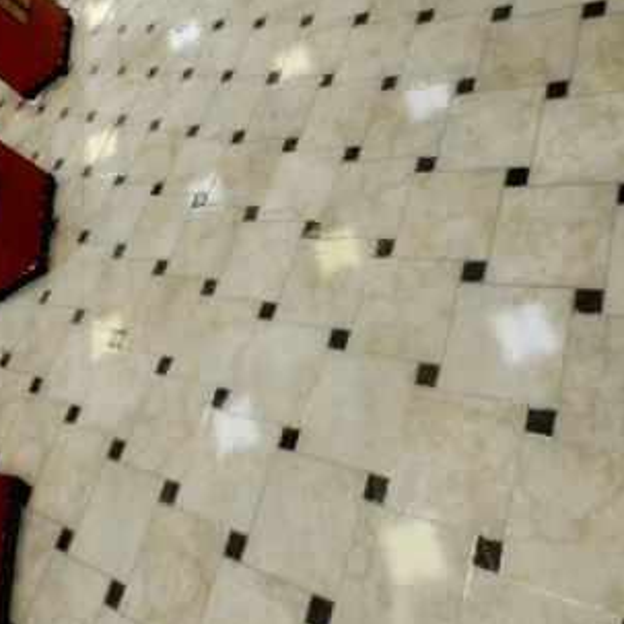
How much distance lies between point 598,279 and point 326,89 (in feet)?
6.17

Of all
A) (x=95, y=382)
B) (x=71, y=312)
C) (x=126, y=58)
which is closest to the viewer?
(x=95, y=382)

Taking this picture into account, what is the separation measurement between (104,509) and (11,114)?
4198mm

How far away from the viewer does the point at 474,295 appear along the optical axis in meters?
2.54

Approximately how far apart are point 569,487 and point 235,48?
3359 mm

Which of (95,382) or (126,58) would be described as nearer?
(95,382)

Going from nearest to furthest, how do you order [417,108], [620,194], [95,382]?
[620,194] → [417,108] → [95,382]

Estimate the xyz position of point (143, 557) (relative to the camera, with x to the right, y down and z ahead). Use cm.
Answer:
(-71, 99, 289)

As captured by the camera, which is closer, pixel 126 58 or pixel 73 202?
pixel 73 202

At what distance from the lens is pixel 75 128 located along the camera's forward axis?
4959 mm

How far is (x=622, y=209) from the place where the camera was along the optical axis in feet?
7.73

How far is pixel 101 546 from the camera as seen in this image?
9.98 ft

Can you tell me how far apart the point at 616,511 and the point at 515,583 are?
0.37 metres

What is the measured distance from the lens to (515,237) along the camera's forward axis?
2539mm

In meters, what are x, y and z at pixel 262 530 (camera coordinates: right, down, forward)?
(-0.19, 0.80, 2.64)

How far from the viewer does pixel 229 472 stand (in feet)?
9.28

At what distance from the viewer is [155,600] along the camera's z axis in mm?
2775

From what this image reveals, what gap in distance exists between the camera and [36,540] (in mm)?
3281

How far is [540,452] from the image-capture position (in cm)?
220

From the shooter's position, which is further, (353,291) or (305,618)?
(353,291)

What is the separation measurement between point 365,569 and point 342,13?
2970 millimetres

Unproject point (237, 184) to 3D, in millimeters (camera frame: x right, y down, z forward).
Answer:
(-415, -726, 3588)

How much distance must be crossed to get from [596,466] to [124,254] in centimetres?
278
